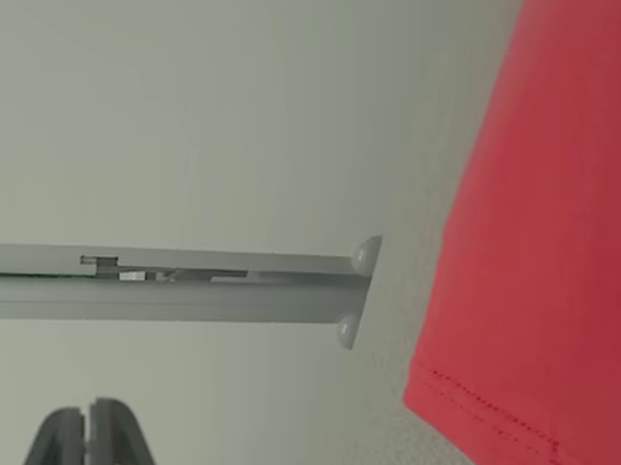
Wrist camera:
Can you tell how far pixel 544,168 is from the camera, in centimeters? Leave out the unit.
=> 19
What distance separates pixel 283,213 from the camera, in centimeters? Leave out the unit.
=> 70
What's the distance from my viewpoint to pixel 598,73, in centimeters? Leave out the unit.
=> 18
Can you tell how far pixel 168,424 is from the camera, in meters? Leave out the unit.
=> 0.74
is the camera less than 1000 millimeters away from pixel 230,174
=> yes
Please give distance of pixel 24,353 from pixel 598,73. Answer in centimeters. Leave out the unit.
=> 60
